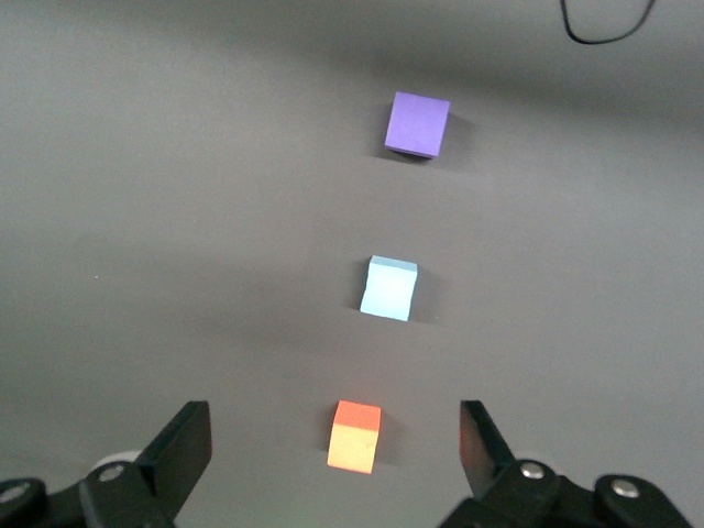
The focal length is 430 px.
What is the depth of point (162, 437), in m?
0.124
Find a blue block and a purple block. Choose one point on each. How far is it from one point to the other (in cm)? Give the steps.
Blue block: pixel (392, 277), depth ~ 51.6 cm
Purple block: pixel (419, 118), depth ~ 47.7 cm
Difference in the image plane ~ 18.2 cm
Depth difference = 51.6 - 47.7 = 3.9 cm
Total distance = sqrt(difference in the image plane**2 + depth difference**2) = sqrt(18.2**2 + 3.9**2) = 18.6 cm
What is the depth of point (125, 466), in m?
0.108
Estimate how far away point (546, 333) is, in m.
0.564
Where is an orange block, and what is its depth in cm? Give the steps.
Position in the image: (355, 426)
Opposite edges: (348, 469), (360, 404)
Size in the image = sqrt((360 - 348)**2 + (469 - 404)**2) = 66 px
Actual size ~ 8.5 cm
Distance from the camera = focal length * actual size / size in the image = 430 * 8.5 / 66 = 55.4 cm
